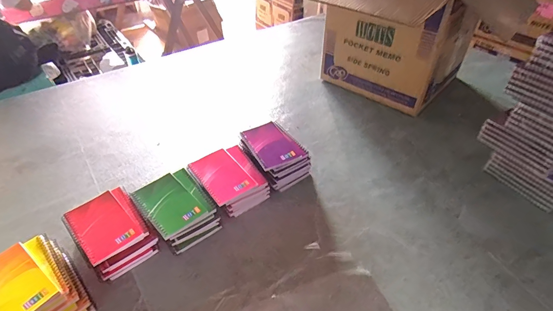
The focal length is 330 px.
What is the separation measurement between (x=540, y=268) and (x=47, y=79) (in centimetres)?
206.9

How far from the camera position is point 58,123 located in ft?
2.86

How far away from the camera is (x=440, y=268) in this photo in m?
0.53

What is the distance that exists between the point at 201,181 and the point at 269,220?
15.0cm

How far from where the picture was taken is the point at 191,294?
50.2 cm

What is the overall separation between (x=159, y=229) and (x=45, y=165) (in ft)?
1.32

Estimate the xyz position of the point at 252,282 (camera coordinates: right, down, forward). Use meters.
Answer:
(-0.037, 0.198, 0.512)

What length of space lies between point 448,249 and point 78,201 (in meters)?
0.69

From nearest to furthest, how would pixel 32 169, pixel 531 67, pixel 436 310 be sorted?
pixel 436 310
pixel 531 67
pixel 32 169

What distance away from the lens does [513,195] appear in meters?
0.65

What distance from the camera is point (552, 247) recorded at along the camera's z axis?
56.9 cm

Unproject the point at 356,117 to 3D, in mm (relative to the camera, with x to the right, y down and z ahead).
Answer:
(205, -97, 839)

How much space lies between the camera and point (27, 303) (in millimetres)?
449

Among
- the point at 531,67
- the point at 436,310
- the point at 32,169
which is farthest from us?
the point at 32,169

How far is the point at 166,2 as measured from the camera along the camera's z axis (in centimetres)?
251.1

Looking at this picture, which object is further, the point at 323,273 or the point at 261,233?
the point at 261,233

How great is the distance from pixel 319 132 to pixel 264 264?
37.2 cm

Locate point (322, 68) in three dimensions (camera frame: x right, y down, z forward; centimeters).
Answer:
(13.5, -25.6, 96.5)

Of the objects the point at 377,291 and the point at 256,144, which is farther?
the point at 256,144

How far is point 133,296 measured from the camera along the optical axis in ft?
1.65

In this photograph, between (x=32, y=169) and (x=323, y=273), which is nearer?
(x=323, y=273)

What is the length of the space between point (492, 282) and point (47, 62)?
9.202ft

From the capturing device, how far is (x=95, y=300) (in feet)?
1.64
